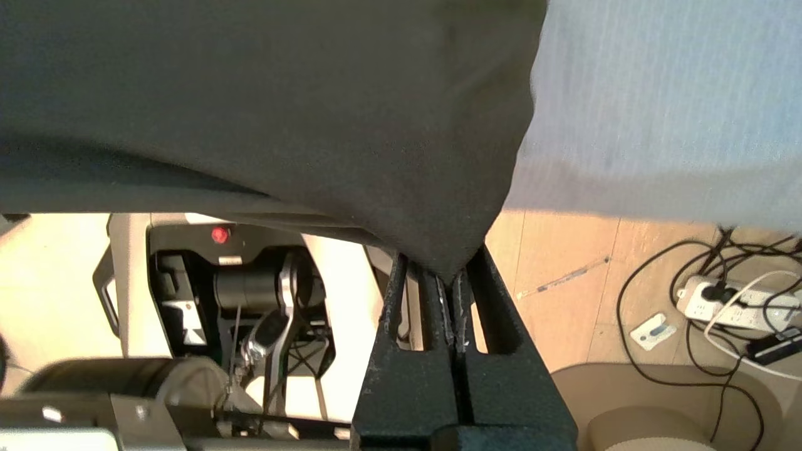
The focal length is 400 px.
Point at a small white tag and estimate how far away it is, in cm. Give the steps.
Pixel: (653, 331)
Endpoints: (637, 342), (665, 323)
Apparent size = √((665 - 637)² + (342 - 323)²) = 34 px
Physical size ≈ 7.5 cm
Depth = focal length × physical size / apparent size = 400 × 7.5 / 34 = 88.2 cm
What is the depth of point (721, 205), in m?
0.262
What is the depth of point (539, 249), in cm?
87.5
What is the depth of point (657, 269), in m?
0.858
